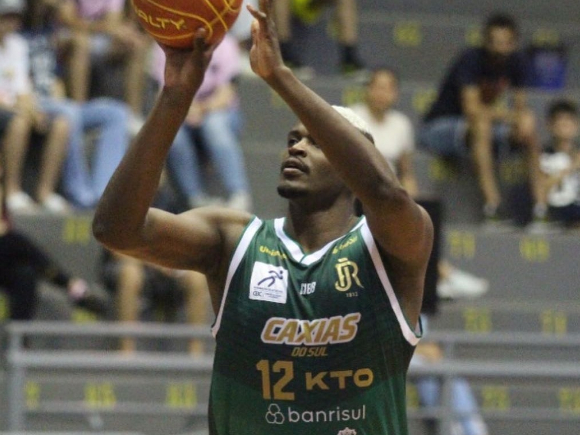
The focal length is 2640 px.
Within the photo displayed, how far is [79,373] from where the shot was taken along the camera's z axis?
17.0 meters

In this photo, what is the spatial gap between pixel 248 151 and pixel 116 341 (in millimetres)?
2795

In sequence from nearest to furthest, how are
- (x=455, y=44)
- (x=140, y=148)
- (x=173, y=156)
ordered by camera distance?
(x=140, y=148), (x=173, y=156), (x=455, y=44)

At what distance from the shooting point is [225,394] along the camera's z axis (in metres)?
7.32

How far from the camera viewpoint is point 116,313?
56.5 feet

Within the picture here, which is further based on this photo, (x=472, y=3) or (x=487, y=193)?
(x=472, y=3)

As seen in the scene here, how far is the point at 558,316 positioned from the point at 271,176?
245 cm

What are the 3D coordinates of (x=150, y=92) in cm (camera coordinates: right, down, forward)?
(-108, -97, 2042)

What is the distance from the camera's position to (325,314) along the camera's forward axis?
7.27 meters

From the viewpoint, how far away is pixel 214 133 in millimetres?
18677

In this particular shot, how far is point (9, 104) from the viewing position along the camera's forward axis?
18157 millimetres

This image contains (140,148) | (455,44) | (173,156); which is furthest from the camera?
(455,44)

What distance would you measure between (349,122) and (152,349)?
11.1 meters

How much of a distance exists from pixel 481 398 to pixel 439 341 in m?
2.38

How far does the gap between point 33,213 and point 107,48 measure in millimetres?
2373

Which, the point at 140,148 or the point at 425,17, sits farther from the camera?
the point at 425,17

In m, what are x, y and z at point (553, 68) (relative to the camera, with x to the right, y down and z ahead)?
(2.27, -1.29, 22.70)

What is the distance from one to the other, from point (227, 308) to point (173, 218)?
0.34 metres

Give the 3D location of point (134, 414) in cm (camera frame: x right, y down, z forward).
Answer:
(-98, 124, 1656)

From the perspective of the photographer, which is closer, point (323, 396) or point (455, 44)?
point (323, 396)

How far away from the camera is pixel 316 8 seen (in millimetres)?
22030

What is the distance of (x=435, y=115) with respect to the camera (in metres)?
20.5

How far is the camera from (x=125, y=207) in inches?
268
